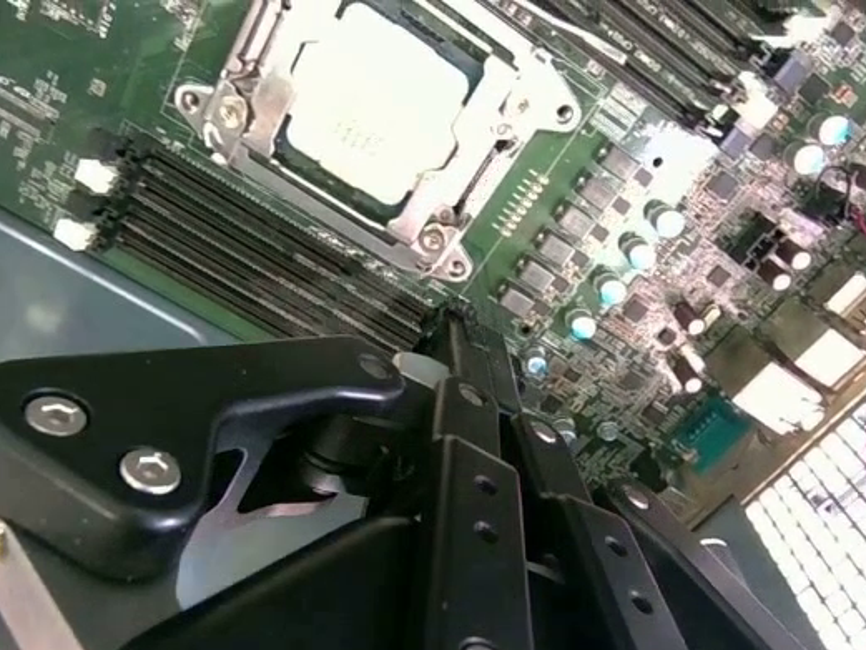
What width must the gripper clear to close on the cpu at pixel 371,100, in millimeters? 49
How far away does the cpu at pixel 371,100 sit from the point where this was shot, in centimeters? 18
